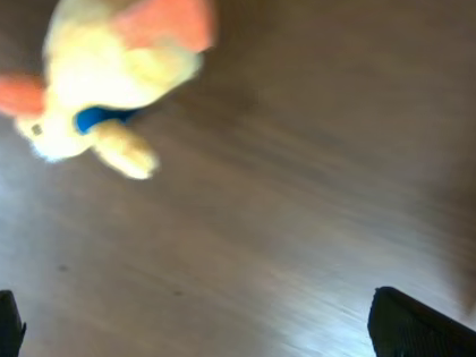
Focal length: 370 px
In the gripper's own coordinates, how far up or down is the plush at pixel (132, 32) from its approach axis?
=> Go 5.9 cm up.
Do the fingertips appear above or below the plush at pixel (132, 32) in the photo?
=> The fingertips appear below the plush at pixel (132, 32) in the photo.
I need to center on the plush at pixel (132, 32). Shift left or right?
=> Confirmed: left.
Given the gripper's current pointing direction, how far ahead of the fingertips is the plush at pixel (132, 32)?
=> It's 10.3 cm.
